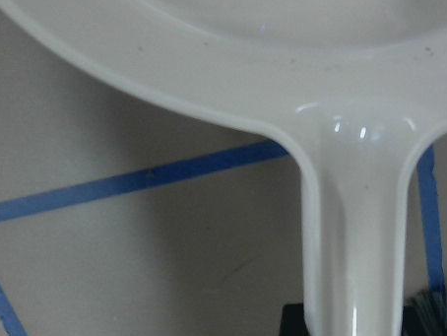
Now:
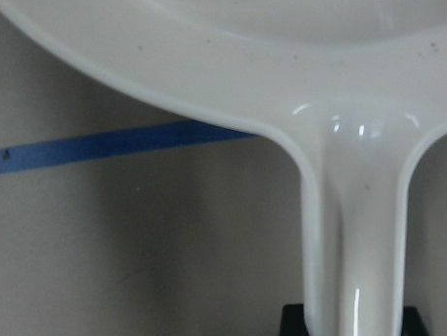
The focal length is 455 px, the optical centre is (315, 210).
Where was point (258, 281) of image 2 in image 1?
hidden
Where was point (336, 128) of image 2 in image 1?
moved
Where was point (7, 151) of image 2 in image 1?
[157, 171]
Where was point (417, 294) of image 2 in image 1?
out of view
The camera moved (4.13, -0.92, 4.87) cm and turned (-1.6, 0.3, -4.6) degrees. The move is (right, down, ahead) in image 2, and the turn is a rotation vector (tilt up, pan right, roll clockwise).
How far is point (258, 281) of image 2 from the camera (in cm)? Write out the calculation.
In image 1: hidden, so can't triangulate
Depth by eye ≈ 20.3 cm
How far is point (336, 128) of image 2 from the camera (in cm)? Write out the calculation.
In image 1: it moved, so can't triangulate
Depth by eye ≈ 15.0 cm
